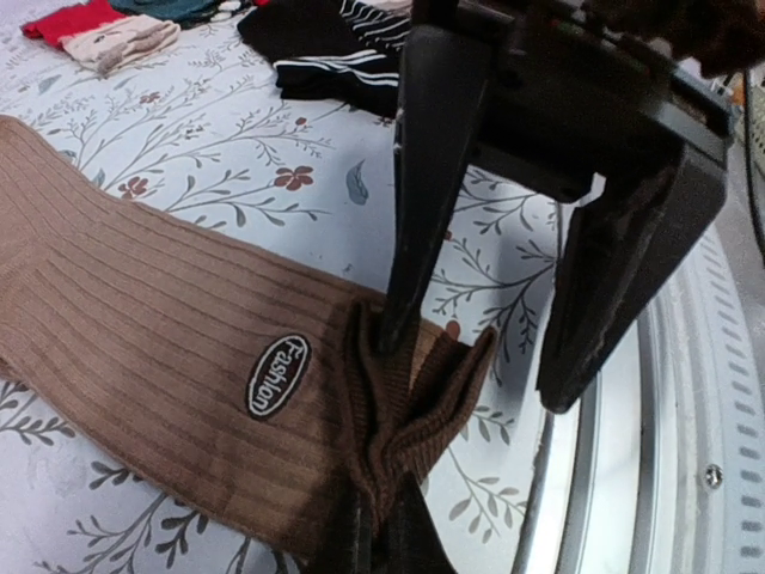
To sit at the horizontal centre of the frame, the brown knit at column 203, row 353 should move right.
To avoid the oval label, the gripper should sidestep right.
